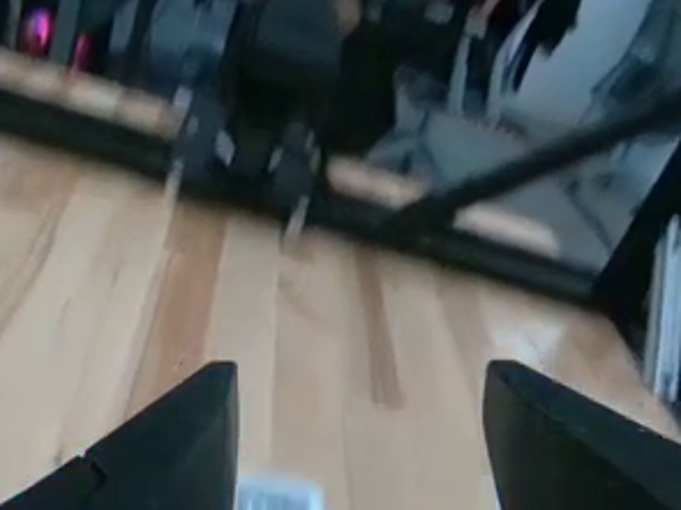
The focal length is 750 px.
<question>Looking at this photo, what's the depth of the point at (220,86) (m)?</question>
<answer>Approx. 0.613 m</answer>
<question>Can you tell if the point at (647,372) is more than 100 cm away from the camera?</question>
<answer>No</answer>
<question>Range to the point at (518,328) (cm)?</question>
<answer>Approx. 63.1 cm</answer>
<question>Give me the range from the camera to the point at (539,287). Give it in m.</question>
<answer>Approx. 0.692 m</answer>
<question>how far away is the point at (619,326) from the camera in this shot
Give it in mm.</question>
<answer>Approx. 703 mm</answer>
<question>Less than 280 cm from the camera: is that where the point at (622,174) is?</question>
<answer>No</answer>
